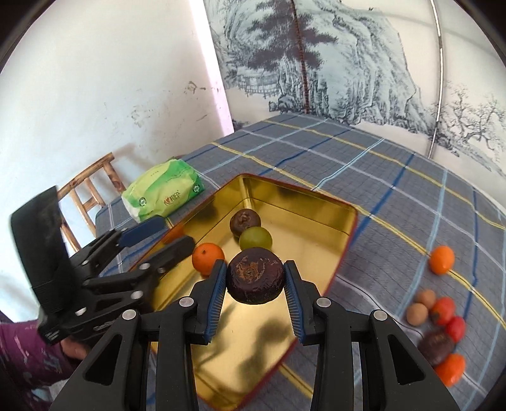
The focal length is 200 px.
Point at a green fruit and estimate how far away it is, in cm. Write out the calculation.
Position in the image: (253, 236)
Edge pixels: (239, 238), (271, 237)
Apparent size = √((271 - 239)² + (238 - 237)²) = 32 px
True size ≈ 3.7 cm
Depth = focal length · true size / apparent size = 200 · 3.7 / 32 = 23.1 cm
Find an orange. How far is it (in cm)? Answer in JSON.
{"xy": [206, 253], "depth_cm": 20.7}
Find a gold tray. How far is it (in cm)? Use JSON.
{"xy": [310, 226], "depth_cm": 25.2}
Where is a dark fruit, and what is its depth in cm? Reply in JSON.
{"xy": [255, 274], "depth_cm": 10.9}
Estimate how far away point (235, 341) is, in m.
0.161
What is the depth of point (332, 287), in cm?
18.7
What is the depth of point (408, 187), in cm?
28.0
